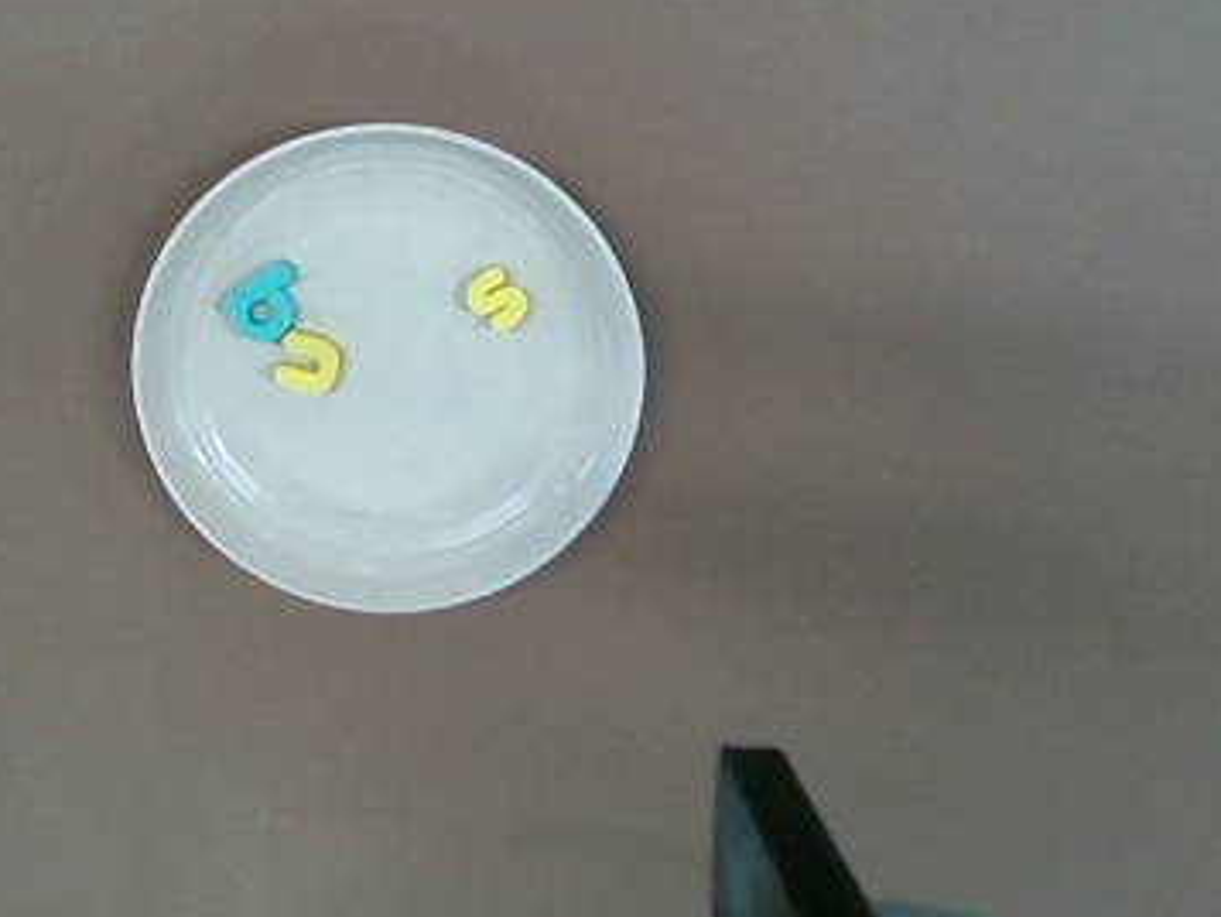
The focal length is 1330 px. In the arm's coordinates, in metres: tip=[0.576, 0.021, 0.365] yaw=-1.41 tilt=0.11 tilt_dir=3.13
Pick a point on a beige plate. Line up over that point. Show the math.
Beige plate: at (449, 494)
Spot straight below the gripper: (405, 239)
Offset right in the image: about 0.017 m
Offset up in the image: about -0.108 m
Image right, in the arm's axes = (cos(yaw), sin(yaw)) = (cos(-1.41), sin(-1.41)) = (0.160, -0.987)
Image up, in the arm's axes = (-sin(yaw), cos(yaw)) = (0.987, 0.160)
Move = offset right * image right + offset up * image up = 0.017 * (0.160, -0.987) + (-0.108) * (0.987, 0.160) = (-0.104, -0.034) m
Target = tip + move = (0.576, 0.021) + (-0.104, -0.034) = (0.472, -0.013) m
Length of the move = sqrt((-0.104)^2 + (-0.034)^2) = 0.109 m
Lined up before moving (within 0.02 m)? 0.109 >= 0.02, so no
